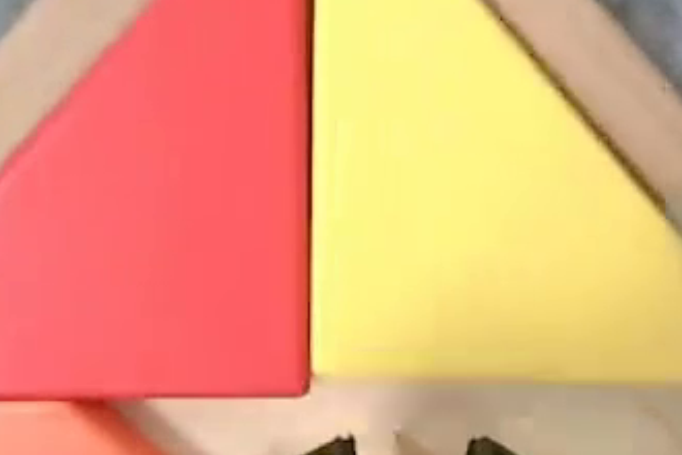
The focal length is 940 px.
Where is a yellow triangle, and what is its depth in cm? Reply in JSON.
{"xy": [490, 245], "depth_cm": 13.1}
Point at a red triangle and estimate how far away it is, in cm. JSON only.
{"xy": [127, 261], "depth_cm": 13.0}
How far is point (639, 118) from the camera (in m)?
0.13
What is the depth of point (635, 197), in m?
0.13
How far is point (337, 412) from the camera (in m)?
0.14
